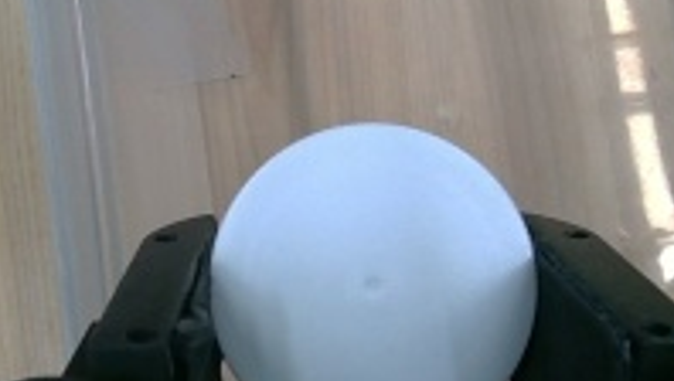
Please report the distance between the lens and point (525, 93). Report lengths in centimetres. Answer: About 20.8 centimetres
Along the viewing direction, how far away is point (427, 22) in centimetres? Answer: About 20.9 centimetres
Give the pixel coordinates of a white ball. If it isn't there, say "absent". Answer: (372, 311)
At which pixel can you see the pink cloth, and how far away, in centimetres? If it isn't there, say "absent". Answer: absent
